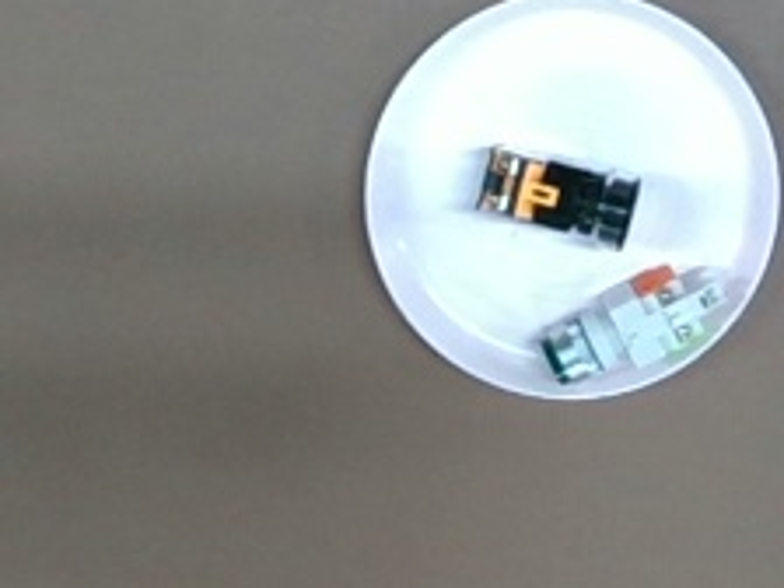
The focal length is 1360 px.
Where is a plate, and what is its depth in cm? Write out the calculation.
Pixel: (600, 82)
Opposite edges: (365, 194), (778, 194)
Apparent span = 778 - 365 = 413 px
Physical span: about 18.6 cm
Depth = focal length * physical span / apparent span = 1360 * 18.6 / 413 = 61.2 cm
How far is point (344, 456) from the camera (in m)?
0.637
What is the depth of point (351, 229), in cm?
62.6
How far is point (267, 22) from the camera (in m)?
0.617
